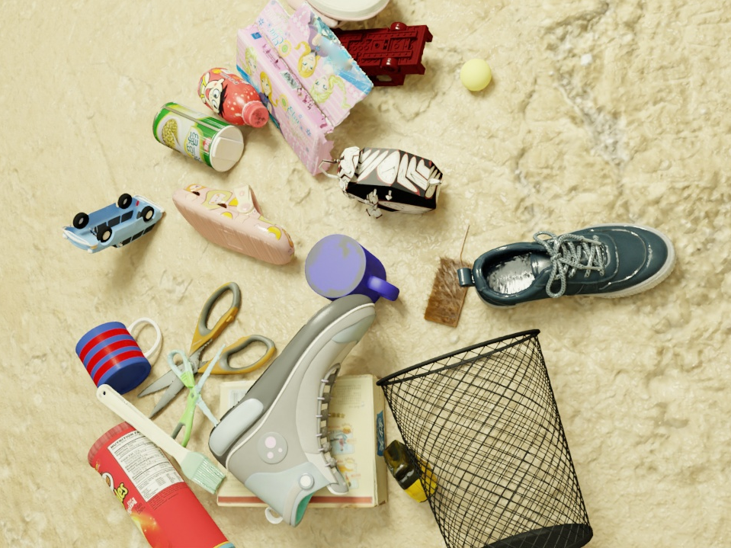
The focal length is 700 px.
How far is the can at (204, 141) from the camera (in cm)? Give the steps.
Opposite edges: (156, 115), (241, 156)
Physical size parallel to the image plane ≈ 13.7 cm
Apparent size = √((241 - 156)² + (156 - 115)²) = 94 px
Distance from the camera = focal length · physical size / apparent size = 700 · 13.7 / 94 = 102.0 cm
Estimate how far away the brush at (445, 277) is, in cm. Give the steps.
Opposite edges: (469, 223), (441, 324)
Physical size parallel to the image plane ≈ 12.9 cm
Apparent size = √((469 - 441)² + (324 - 223)²) = 105 px
Distance from the camera = focal length · physical size / apparent size = 700 · 12.9 / 105 = 86.0 cm
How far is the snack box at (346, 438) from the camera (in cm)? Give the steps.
Opposite edges: (220, 409), (386, 409)
Physical size parallel to the image plane ≈ 20.4 cm
Apparent size = 386 - 220 = 166 px
Distance from the camera = focal length · physical size / apparent size = 700 · 20.4 / 166 = 86.0 cm
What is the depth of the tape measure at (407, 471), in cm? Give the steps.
Opposite edges: (386, 446), (433, 493)
Physical size parallel to the image plane ≈ 7.7 cm
Apparent size = √((433 - 386)² + (493 - 446)²) = 66 px
Distance from the camera = focal length · physical size / apparent size = 700 · 7.7 / 66 = 81.7 cm
